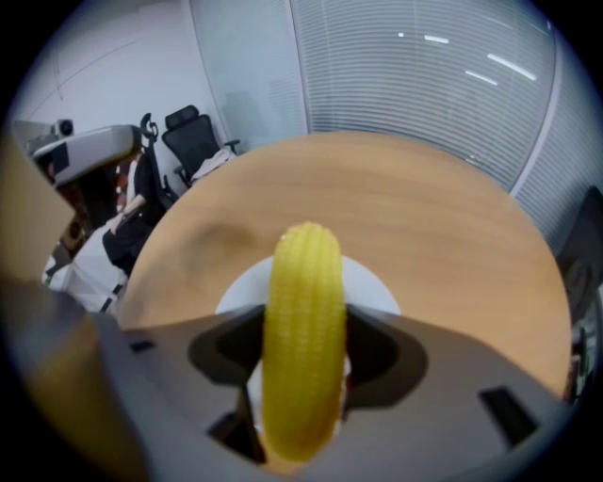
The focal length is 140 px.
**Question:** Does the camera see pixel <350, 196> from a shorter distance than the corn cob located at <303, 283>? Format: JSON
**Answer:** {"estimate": false}

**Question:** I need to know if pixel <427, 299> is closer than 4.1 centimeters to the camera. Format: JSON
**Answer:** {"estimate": false}

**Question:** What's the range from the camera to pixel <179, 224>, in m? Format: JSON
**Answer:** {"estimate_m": 0.207}

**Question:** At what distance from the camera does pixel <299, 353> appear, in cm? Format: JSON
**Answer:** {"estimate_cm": 6.5}

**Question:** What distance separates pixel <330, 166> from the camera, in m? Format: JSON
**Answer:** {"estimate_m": 0.276}

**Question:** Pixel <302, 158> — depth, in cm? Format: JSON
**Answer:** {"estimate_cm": 32.0}

